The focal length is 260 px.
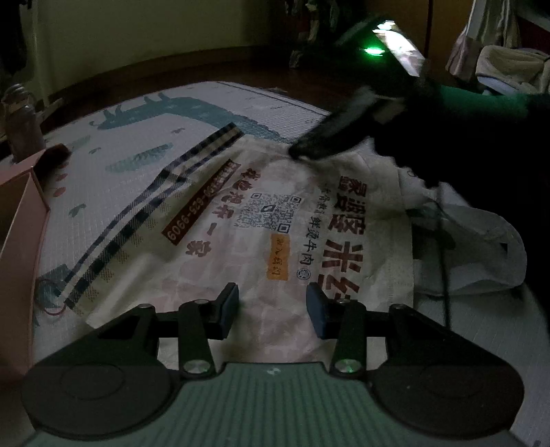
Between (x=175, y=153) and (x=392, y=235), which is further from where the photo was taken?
(x=175, y=153)

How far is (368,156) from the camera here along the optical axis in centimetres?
31.9

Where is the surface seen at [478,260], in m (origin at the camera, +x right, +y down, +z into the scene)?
(0.201, 0.031, 0.189)

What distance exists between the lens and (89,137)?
0.423 m

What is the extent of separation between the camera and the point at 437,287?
6.70 inches

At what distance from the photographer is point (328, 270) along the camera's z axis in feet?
0.593

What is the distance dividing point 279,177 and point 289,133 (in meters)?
0.148

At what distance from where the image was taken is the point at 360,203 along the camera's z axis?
23.7cm

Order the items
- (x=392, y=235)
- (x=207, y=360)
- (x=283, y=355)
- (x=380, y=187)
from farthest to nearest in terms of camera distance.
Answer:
1. (x=380, y=187)
2. (x=392, y=235)
3. (x=283, y=355)
4. (x=207, y=360)

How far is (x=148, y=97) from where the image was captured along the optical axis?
63.3 centimetres

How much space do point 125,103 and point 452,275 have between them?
844 mm

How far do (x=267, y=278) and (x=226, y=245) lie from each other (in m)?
0.045

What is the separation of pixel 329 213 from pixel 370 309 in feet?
0.315

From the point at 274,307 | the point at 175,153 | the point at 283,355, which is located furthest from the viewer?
the point at 175,153

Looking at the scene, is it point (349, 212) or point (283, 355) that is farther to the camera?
point (349, 212)

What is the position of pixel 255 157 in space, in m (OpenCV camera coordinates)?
(-0.018, -0.082, 0.285)

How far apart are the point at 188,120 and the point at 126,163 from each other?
0.168m

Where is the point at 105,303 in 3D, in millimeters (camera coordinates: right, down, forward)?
(-117, 52, 147)

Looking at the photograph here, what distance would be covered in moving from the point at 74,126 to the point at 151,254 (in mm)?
637

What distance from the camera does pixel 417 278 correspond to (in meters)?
0.178

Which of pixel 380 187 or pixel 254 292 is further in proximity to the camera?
pixel 380 187

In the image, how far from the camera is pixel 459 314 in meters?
0.151

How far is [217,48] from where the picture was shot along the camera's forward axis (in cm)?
126.4
